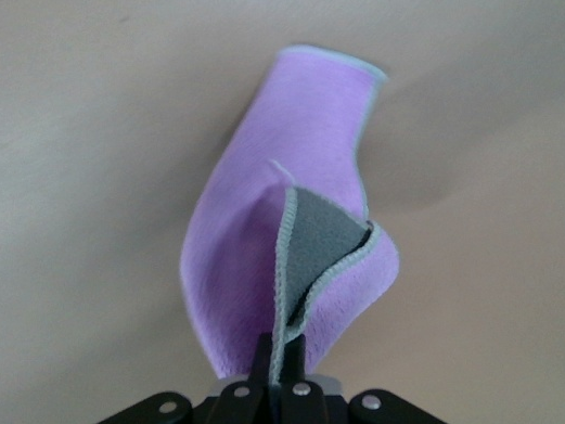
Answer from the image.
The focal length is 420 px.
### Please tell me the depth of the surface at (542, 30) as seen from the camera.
23.9 cm

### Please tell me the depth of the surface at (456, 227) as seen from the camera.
29.7 cm

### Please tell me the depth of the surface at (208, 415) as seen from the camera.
11.1 cm

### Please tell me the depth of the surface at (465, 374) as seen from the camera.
35.7 cm

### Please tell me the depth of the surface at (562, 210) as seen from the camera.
28.9 cm

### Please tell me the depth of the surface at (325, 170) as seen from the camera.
26.1 cm

